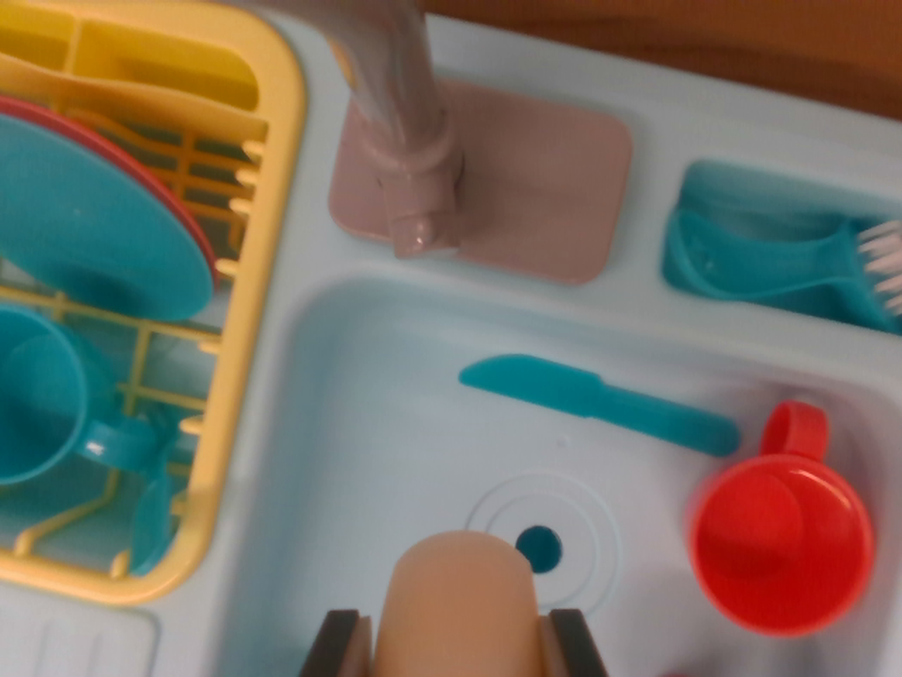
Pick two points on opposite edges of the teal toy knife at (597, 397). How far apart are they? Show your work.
True span ~ 10.2 cm
Opposite edges: (474, 363), (739, 438)
Span in pixels = sqrt((739 - 474)**2 + (438 - 363)**2) = 275 px
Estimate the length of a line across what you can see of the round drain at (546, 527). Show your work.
True span ~ 5.6 cm
Opposite edges: (504, 481), (606, 593)
Span in pixels = sqrt((606 - 504)**2 + (593 - 481)**2) = 151 px
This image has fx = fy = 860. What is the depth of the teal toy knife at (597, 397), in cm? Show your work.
Depth = focal length * true span / span in pixels = 860 * 10.2 / 275 = 31.9 cm
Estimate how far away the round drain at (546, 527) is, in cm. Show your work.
Depth = focal length * true span / span in pixels = 860 * 5.6 / 151 = 31.9 cm
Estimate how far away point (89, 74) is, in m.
0.269
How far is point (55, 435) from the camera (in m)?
0.321
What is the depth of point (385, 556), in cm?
32.9
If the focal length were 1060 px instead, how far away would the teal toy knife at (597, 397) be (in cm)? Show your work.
Depth = focal length * true span / span in pixels = 1060 * 10.2 / 275 = 39.3 cm
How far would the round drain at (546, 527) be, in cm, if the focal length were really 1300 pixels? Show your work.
Depth = focal length * true span / span in pixels = 1300 * 5.6 / 151 = 48.2 cm
